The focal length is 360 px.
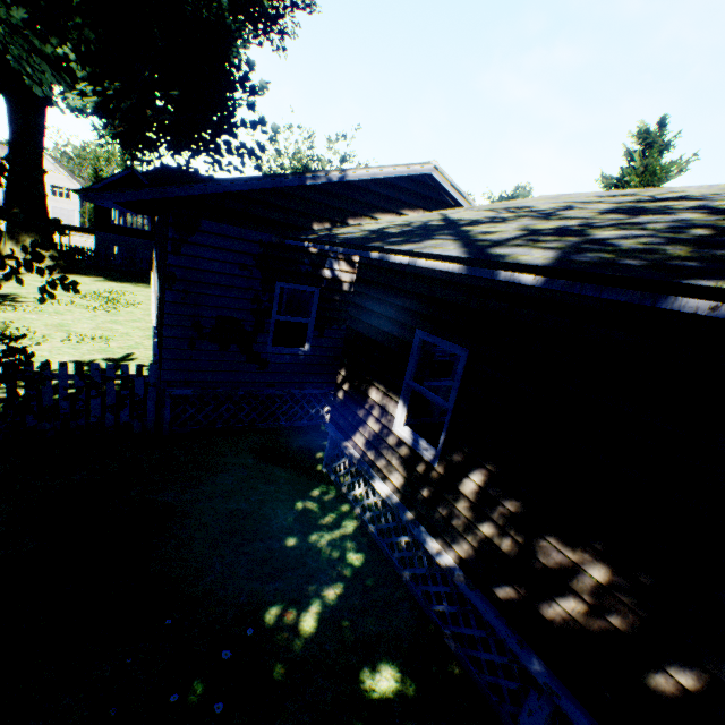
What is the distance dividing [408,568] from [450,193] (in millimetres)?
7929

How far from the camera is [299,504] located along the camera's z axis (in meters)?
6.48

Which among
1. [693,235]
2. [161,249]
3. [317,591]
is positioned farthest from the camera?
[161,249]

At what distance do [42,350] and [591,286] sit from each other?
1391cm

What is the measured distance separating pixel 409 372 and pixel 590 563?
2.96 metres

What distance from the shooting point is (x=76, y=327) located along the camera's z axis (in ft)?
43.9

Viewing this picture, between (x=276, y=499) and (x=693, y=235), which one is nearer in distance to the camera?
(x=693, y=235)

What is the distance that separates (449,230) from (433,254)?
1579mm

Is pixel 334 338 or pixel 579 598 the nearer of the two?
pixel 579 598

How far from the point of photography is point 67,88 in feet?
54.9

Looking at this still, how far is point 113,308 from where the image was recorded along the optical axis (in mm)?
17031

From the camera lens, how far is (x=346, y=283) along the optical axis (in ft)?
28.4

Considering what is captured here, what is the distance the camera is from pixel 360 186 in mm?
8070

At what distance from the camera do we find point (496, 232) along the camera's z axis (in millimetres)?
3650

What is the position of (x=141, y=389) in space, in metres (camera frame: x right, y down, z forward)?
(-4.43, 0.53, 7.25)

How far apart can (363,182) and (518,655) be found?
8.35 m

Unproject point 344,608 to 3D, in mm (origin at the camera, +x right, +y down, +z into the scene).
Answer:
(-228, 3205, 4715)

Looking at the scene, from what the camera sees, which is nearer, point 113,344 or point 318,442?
point 318,442

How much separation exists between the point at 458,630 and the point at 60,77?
25.3m

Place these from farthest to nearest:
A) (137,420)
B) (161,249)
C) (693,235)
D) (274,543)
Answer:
(161,249) > (137,420) > (274,543) > (693,235)

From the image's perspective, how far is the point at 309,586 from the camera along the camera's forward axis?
4934 mm

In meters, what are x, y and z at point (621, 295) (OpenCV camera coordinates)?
(1.32, -0.34, 1.85)

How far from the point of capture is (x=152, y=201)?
6.36m
